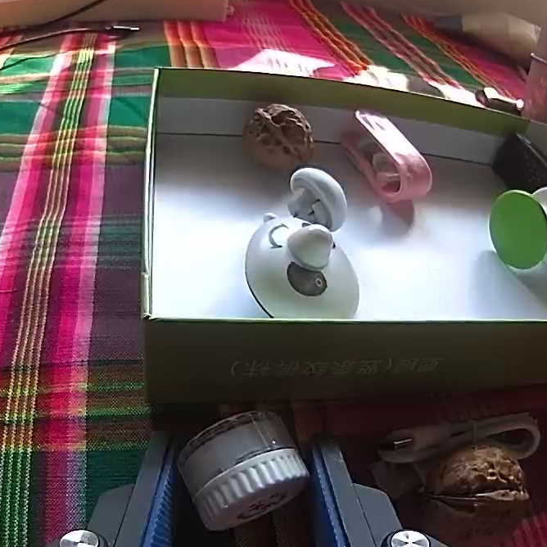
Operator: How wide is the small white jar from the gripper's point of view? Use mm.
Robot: 25 millimeters
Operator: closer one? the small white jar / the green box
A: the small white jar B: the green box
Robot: A
